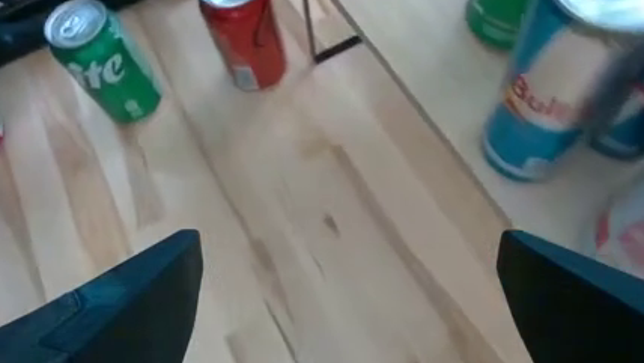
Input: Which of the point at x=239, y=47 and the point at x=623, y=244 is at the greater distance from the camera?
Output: point at x=239, y=47
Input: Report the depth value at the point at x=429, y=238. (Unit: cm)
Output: 43.2
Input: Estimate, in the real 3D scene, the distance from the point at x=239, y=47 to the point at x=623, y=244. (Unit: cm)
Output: 34.6
